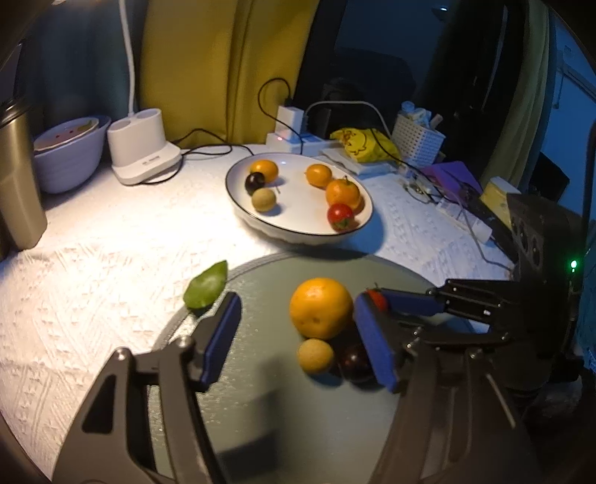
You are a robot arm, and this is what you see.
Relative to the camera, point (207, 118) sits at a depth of 32.8 centimetres.
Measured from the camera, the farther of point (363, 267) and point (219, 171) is point (219, 171).
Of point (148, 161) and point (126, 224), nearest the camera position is point (126, 224).
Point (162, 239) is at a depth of 19.4 centimetres.
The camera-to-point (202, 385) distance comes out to 6.0 centimetres.
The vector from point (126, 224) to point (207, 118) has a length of 23.7 centimetres.
